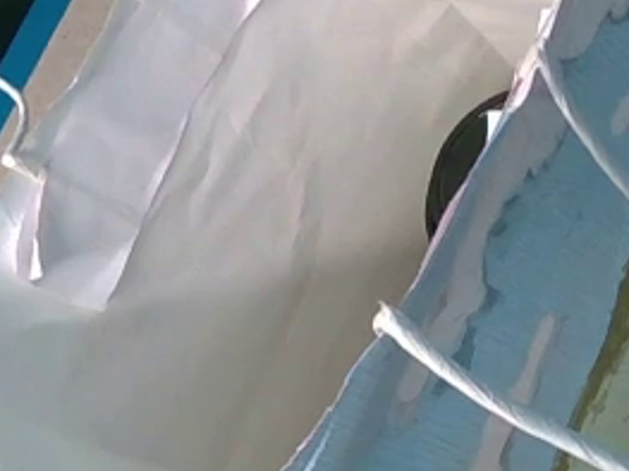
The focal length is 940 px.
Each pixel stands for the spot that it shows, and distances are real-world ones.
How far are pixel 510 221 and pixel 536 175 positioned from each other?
13 millimetres

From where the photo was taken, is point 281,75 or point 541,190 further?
point 281,75

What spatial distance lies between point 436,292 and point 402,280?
0.19 metres

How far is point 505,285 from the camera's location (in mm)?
243

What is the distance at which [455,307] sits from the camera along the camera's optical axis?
0.753 ft

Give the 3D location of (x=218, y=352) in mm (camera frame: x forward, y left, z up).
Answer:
(344, 35, -42)

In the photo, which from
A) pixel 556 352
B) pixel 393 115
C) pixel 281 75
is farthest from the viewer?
pixel 393 115

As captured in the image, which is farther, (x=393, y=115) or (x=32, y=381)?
(x=393, y=115)

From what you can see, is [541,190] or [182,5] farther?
[182,5]

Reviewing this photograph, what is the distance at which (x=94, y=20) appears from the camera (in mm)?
790

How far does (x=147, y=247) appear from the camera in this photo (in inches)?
12.40

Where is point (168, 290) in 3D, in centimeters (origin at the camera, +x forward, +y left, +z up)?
(32.4, 5.0, -1.9)

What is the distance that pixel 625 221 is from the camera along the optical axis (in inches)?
10.79

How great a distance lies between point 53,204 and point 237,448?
124 mm

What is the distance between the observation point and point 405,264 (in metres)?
0.40

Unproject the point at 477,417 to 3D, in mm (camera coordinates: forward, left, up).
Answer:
(246, -42, -47)

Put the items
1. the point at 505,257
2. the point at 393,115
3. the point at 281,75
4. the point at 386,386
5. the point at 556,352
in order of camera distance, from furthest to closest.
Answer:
the point at 393,115, the point at 281,75, the point at 556,352, the point at 505,257, the point at 386,386

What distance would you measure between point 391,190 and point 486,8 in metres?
0.08

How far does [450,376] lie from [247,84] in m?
0.18

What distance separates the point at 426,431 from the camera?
0.760ft

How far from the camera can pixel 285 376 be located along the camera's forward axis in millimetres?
370

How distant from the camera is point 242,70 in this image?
0.33m

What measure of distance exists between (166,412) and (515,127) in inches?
6.82
